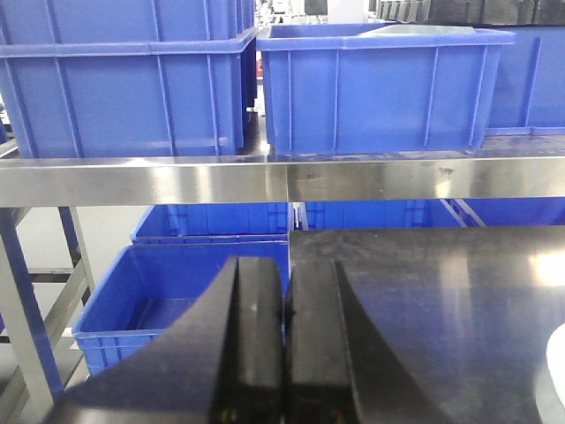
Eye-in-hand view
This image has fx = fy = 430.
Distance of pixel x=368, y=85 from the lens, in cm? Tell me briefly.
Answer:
Relative to the camera, pixel x=368, y=85 sits at a depth of 62 centimetres.
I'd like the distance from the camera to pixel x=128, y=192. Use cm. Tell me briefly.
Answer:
From where the picture was taken, pixel x=128, y=192 is about 61 centimetres away.
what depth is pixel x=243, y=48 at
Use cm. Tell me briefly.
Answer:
From the viewpoint of this photo, pixel x=243, y=48 is 60 centimetres away.
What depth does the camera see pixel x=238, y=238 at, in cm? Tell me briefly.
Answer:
Measured from the camera, pixel x=238, y=238 is 110 centimetres away.
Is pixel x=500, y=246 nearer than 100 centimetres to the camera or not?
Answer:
Yes
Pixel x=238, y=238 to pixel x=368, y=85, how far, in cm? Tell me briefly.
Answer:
Taking depth into account, pixel x=238, y=238 and pixel x=368, y=85 are 59 centimetres apart.
